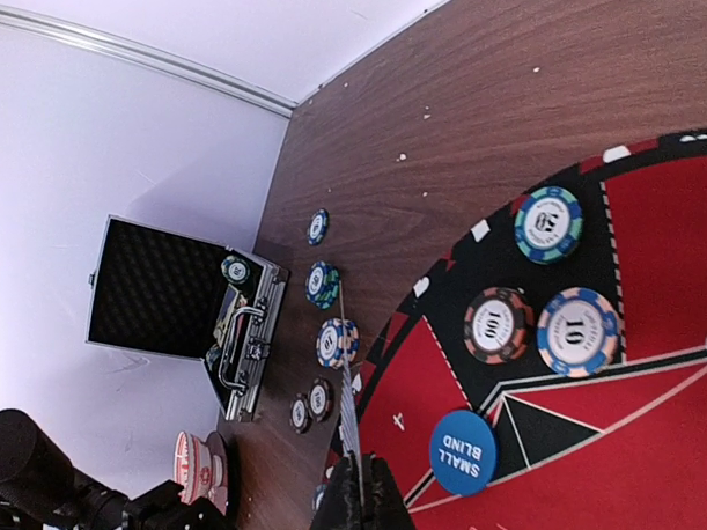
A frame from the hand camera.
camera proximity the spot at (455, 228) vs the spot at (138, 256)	The spot at (455, 228).
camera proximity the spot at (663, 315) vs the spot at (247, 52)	The spot at (663, 315).
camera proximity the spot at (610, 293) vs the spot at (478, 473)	The spot at (610, 293).
